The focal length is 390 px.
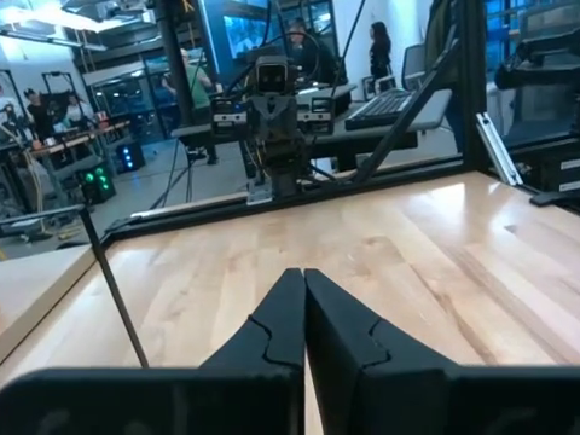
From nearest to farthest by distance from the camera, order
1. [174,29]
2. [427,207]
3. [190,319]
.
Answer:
1. [190,319]
2. [427,207]
3. [174,29]

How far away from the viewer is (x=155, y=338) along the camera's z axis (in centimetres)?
42.6

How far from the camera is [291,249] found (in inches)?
22.95

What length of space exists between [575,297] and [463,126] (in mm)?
458

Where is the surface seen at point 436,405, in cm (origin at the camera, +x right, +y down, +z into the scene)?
(1.4, 1.9, 3.9)

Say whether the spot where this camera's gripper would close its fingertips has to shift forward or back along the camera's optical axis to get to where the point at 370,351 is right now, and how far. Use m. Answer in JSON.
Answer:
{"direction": "back", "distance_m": 0.047}

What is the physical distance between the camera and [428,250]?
50.5 cm

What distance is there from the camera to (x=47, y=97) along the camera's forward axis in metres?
4.533

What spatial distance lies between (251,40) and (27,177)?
161.86 inches

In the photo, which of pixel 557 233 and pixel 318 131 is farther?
pixel 318 131

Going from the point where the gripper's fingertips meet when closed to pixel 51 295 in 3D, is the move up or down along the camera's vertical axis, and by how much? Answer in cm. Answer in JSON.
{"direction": "down", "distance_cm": 3.1}

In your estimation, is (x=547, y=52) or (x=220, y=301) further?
(x=547, y=52)

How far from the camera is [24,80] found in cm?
451.3

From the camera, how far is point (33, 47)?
179.93 inches

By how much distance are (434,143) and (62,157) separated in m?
4.831

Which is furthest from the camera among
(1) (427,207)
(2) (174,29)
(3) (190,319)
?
(2) (174,29)

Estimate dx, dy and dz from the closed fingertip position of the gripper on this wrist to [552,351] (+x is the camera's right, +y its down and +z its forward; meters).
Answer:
(0.202, 0.085, 0.205)

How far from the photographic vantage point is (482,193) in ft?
2.136

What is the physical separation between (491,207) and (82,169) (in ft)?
16.630

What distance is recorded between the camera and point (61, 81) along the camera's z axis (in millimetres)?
4759

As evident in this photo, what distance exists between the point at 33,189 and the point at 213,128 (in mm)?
4631

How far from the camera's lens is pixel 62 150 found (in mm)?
4551

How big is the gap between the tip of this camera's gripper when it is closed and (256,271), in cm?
43.6

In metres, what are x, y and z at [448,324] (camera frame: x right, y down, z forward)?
(0.145, 0.098, 0.365)

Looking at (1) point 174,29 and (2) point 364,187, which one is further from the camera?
(1) point 174,29

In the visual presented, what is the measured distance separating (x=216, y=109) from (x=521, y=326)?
1.542ft

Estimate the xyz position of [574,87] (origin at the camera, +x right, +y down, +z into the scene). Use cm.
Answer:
(53.0, -24.3, 75.7)
